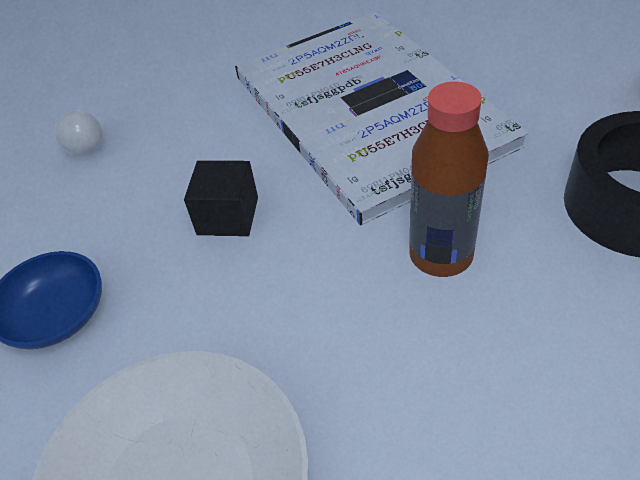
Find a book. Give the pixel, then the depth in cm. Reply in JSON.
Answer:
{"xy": [361, 109], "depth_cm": 56.1}

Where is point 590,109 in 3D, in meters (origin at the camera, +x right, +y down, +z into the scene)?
(0.236, -0.114, 0.556)

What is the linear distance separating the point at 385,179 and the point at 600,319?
185 millimetres

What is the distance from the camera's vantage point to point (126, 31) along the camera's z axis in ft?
2.33

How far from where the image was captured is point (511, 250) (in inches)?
18.22

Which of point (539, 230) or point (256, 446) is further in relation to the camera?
point (539, 230)

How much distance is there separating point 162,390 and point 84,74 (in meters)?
0.40

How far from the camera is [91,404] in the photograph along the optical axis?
0.39 metres

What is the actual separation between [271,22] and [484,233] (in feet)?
1.20

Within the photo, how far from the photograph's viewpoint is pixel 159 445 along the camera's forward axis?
0.39m

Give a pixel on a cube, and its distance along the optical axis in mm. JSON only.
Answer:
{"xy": [222, 198], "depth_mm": 464}

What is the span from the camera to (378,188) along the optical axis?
0.49m

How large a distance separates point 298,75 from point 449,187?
26.8 centimetres

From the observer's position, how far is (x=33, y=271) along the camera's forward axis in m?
0.47

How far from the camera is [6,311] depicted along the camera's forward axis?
0.46 metres

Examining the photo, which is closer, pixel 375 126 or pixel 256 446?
pixel 256 446

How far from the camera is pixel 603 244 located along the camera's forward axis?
17.96 inches

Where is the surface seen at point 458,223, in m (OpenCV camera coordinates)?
(0.089, -0.011, 0.410)
